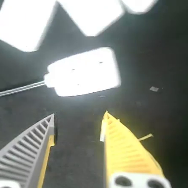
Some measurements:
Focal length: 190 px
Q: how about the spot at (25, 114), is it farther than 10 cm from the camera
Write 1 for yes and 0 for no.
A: 1
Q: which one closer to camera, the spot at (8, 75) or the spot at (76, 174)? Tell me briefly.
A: Should be the spot at (8, 75).
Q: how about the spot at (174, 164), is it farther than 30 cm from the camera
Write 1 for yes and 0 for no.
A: 0
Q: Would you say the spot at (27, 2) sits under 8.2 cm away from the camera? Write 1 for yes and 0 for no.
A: 0
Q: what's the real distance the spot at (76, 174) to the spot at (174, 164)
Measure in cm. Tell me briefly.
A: Approximately 9 cm.
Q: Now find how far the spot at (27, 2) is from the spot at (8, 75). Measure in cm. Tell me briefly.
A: Roughly 6 cm.
